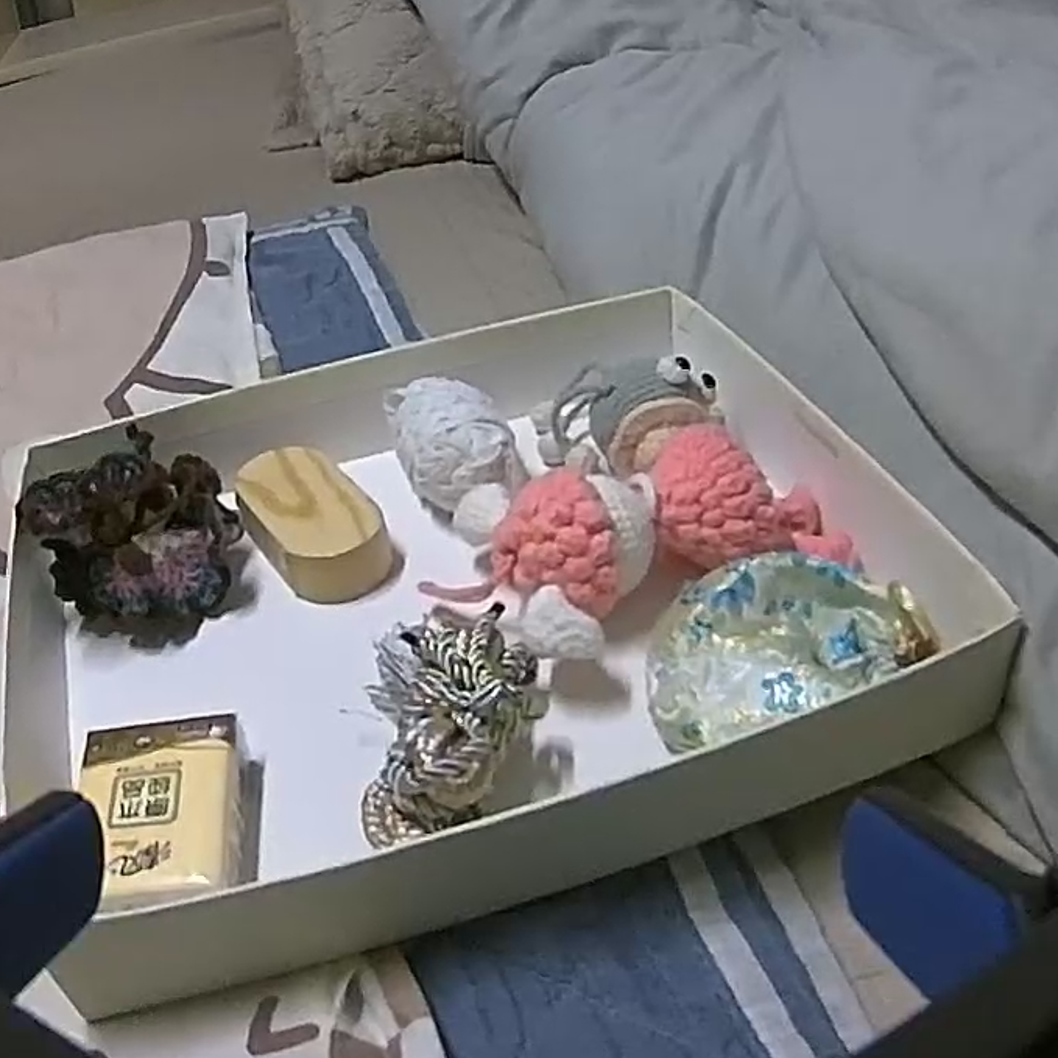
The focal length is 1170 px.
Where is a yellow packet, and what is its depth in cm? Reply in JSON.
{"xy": [167, 806], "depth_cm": 34.5}
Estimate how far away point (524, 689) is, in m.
0.361
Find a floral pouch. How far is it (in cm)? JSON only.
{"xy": [770, 650], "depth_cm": 36.7}
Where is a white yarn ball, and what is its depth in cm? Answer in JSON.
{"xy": [449, 430], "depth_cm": 48.0}
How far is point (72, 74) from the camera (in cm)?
114.4
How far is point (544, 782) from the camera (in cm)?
37.1
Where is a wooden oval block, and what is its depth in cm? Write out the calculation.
Position in the image: (313, 536)
Opposite edges: (262, 552), (369, 494)
Apparent size = √((369 − 262)² + (552 − 494)²) = 122 px
Physical size ≈ 4.9 cm
Depth = focal length × physical size ÷ apparent size = 1170 × 4.9 ÷ 122 = 47.0 cm
